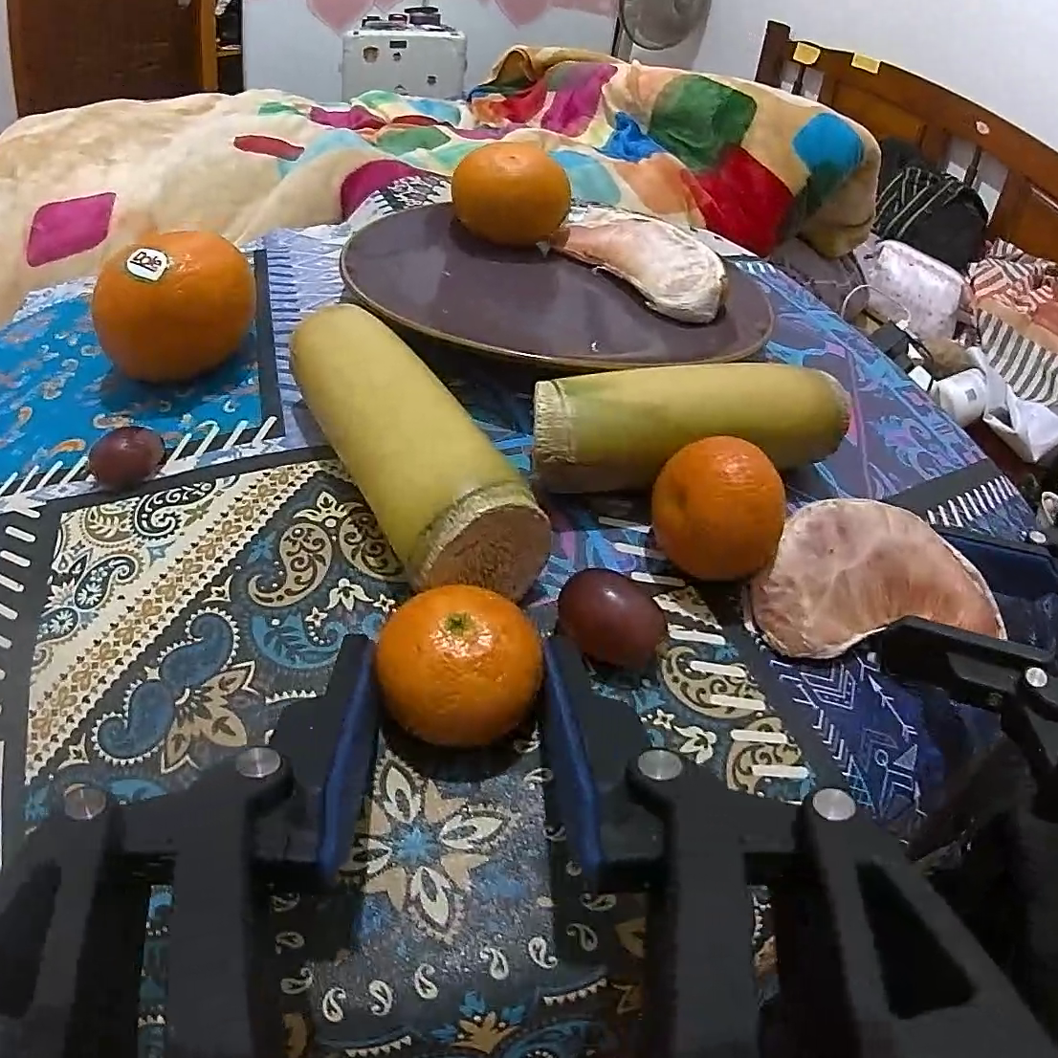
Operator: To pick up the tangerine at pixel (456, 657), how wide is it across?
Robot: Roughly 1.3 inches
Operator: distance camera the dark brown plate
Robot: Roughly 10.0 inches
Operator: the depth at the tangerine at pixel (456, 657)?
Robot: Roughly 4.1 inches
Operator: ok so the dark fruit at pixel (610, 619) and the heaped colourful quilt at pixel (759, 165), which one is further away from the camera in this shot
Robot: The heaped colourful quilt
